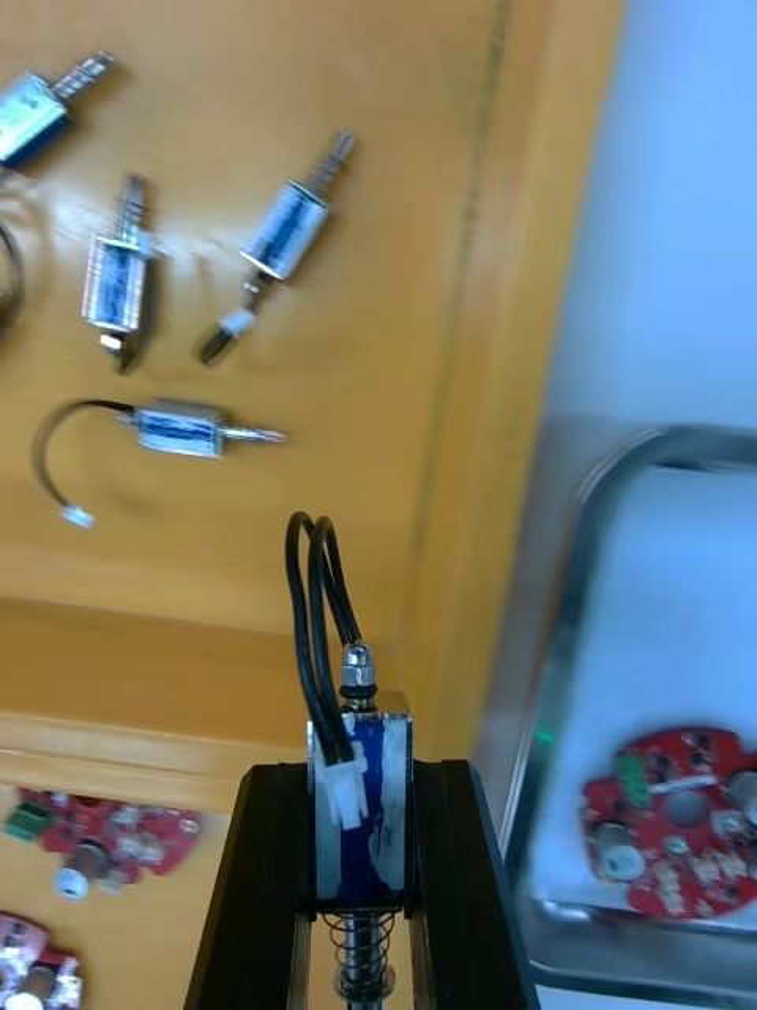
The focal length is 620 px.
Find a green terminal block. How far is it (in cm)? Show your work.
Location: (631, 777)
Edges: (627, 754), (637, 808)
Size in the image = √((637 - 627)² + (808 - 754)²) = 55 px
Actual size ≈ 2.5 cm
Depth = focal length × actual size / size in the image = 620 × 2.5 / 55 = 28.2 cm
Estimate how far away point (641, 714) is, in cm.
26.7
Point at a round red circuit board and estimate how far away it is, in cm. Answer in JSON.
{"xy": [686, 832], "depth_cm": 27.1}
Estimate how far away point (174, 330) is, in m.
0.231
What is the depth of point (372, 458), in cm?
24.2
